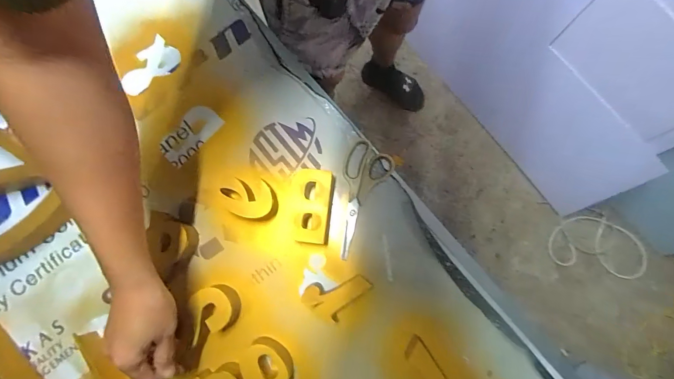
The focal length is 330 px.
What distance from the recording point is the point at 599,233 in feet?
3.91

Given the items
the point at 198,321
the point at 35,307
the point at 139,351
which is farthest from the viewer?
the point at 35,307

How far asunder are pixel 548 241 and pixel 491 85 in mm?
631

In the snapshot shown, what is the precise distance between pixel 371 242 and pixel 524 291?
971 millimetres

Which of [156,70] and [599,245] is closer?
[156,70]

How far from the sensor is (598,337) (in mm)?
1218

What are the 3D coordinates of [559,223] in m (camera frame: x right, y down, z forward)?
(0.855, 0.129, 1.225)

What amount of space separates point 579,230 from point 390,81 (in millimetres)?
922

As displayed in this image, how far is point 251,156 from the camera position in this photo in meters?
0.56

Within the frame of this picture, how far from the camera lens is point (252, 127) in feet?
1.86

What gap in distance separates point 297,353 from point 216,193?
279 mm

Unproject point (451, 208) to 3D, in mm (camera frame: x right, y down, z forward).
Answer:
(460, 74, 1309)

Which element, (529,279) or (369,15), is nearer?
(369,15)

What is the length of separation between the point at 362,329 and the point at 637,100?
3.153 ft

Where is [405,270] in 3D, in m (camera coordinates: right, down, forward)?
(0.108, 0.126, 0.513)

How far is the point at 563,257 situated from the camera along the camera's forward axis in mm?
1211

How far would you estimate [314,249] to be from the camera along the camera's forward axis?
20.88 inches

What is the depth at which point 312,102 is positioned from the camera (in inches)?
22.22

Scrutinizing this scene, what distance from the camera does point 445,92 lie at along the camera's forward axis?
1292mm

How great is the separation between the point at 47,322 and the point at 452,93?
130.0 cm

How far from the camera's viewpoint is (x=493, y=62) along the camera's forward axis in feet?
3.65

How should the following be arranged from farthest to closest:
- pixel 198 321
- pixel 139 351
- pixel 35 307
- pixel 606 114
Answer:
pixel 606 114 → pixel 35 307 → pixel 198 321 → pixel 139 351

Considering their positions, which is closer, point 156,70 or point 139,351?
point 139,351
